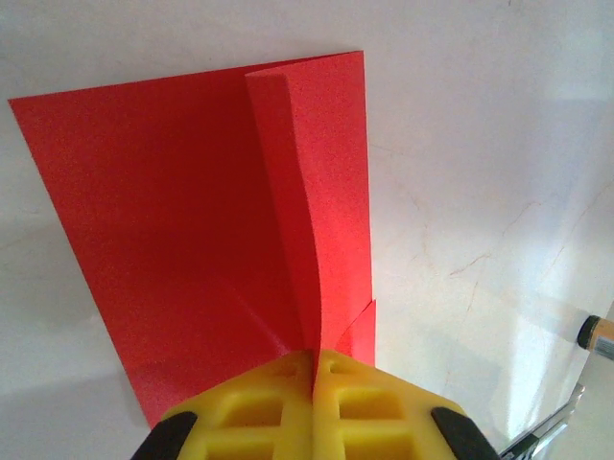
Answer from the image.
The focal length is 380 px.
1. What distance separates pixel (269, 300) from the camera (mm)?
Somewhere near 127 millimetres.
2. What distance separates pixel (317, 393) from the camera (mm)?
Somewhere near 69 millimetres.
3. What distance separates pixel (298, 365) from the camera (mm)?
Somewhere near 81 millimetres.
